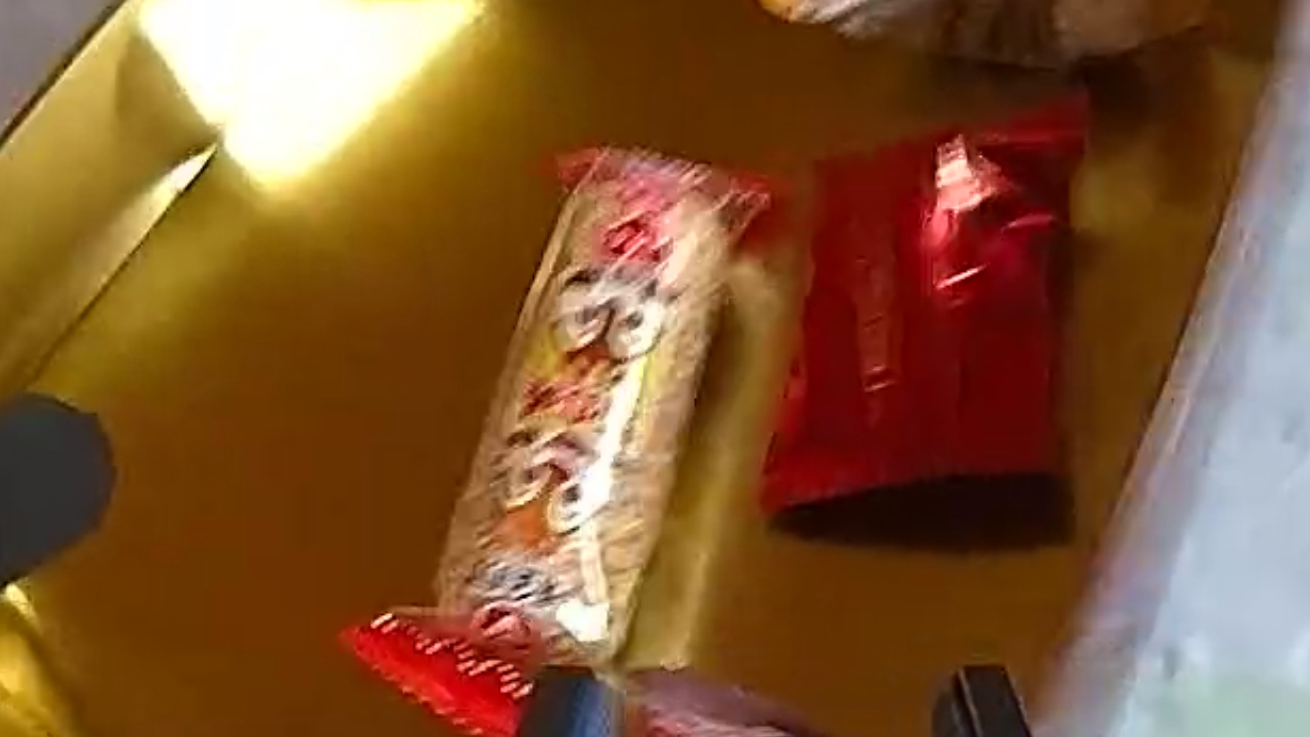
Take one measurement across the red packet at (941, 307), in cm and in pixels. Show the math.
True size ≈ 4.4 cm
Opposite edges: (806, 298), (1059, 316)
Size in pixels = sqrt((1059 - 806)^2 + (316 - 298)^2) = 254 px
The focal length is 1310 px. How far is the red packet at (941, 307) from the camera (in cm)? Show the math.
Distance = focal length * true size / size in pixels = 1310 * 4.4 / 254 = 22.7 cm
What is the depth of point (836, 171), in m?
0.235
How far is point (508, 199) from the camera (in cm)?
28.7
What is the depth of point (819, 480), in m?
0.212
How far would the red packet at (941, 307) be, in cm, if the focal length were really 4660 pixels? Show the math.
Distance = focal length * true size / size in pixels = 4660 * 4.4 / 254 = 80.7 cm
